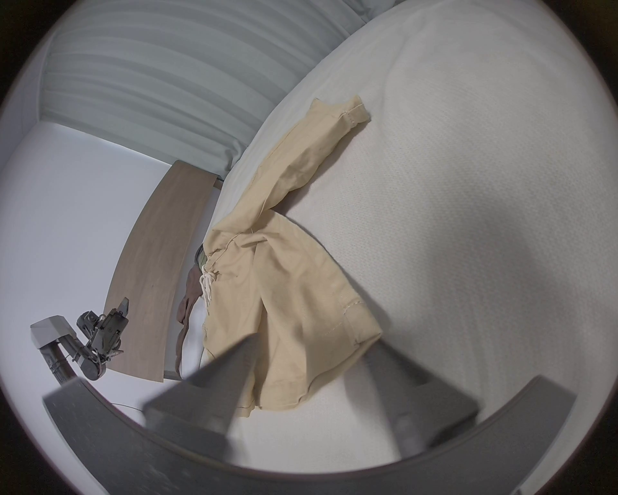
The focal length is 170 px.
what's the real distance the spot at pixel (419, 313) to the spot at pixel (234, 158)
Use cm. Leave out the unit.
145.4
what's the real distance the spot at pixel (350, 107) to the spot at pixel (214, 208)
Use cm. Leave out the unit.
129.6
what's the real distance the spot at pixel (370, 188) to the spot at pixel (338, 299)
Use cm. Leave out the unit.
8.0
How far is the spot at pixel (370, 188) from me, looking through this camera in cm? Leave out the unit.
11.2
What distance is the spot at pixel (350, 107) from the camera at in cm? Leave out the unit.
12.4
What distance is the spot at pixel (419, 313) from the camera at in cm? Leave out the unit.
6.7
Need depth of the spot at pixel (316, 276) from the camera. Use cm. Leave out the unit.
12.1
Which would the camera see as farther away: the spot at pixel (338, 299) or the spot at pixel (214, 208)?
spot at pixel (214, 208)
